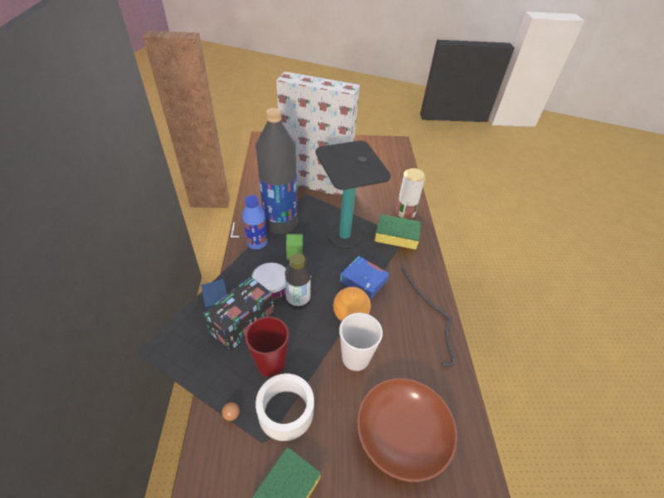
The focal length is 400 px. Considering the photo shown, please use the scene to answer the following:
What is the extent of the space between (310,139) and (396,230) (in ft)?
1.063

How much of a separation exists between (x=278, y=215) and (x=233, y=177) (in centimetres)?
161.3

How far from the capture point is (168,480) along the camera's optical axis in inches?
52.31

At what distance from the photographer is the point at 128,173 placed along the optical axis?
1.138m

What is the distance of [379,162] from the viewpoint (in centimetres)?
85.5

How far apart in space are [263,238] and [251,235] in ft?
0.112

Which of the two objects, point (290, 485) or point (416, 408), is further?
point (416, 408)

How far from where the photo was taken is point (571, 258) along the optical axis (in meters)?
2.125

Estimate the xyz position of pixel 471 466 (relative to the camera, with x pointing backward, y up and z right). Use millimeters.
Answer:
(-665, -364, 233)

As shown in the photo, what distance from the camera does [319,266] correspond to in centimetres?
94.4

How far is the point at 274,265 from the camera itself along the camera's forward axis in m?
0.895

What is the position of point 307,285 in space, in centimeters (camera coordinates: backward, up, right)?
(-81.3, -7.6, -5.0)

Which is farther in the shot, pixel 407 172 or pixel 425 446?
pixel 407 172

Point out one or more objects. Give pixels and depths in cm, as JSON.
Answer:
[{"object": "can", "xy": [271, 278], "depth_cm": 86.9}, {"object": "cup", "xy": [359, 337], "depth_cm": 78.4}, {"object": "bottle", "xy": [297, 282], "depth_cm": 78.9}]

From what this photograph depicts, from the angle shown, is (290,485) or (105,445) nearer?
(290,485)

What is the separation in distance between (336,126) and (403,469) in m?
0.747

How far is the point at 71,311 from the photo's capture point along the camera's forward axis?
88.1cm

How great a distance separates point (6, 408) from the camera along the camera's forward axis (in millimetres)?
696
